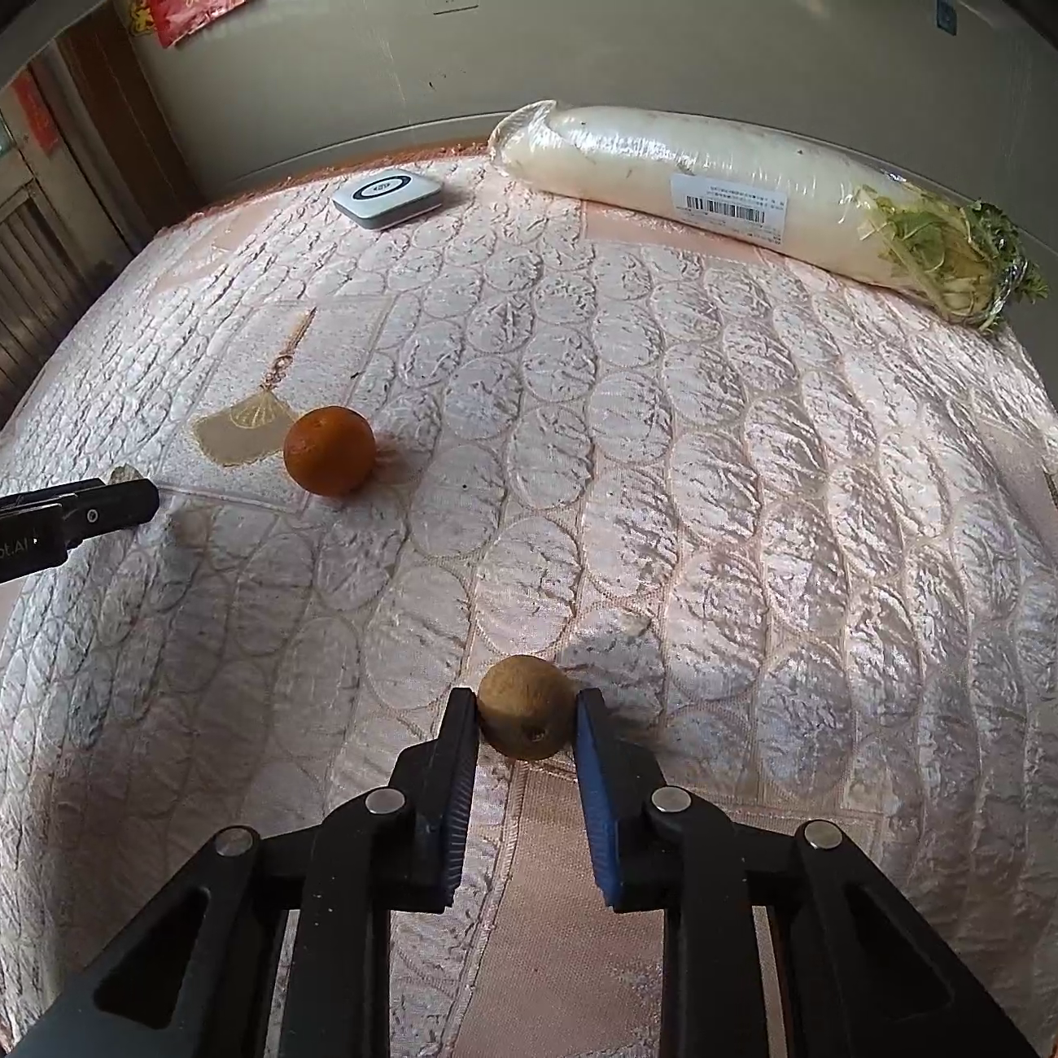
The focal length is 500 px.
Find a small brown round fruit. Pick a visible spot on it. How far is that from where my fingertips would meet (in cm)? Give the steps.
Where the fingertips would meet: pixel (518, 716), depth ≈ 12.9 cm
Small brown round fruit: pixel (526, 696), depth ≈ 11.0 cm
Ahead = object depth - fingertip depth = 11.0 - 12.9 = -1.9 cm
Right of the fingertips ≈ 0.2 cm
Down from the fingertips ≈ -1.0 cm
Total distance = √(ahead² + right² + down²) = √((-1.9)² + 0.2² + (-1.0)²) = 2.2 cm
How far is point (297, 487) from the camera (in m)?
0.18
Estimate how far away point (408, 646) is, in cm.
14.4
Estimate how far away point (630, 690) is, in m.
0.13
